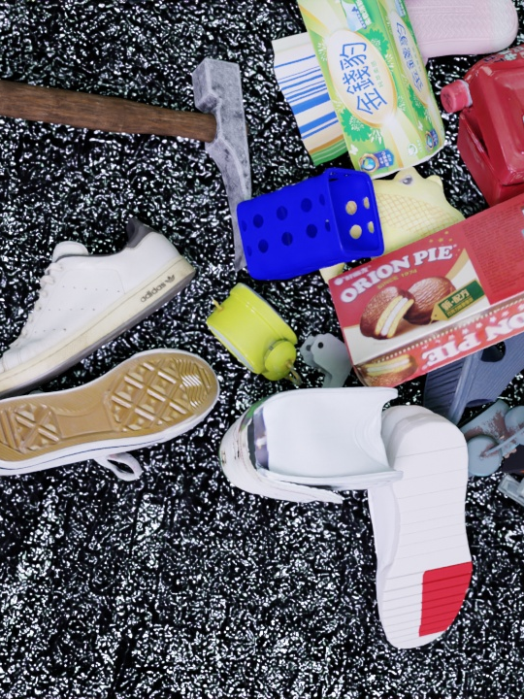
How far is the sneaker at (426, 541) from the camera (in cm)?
86.8
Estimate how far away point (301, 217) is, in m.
0.83
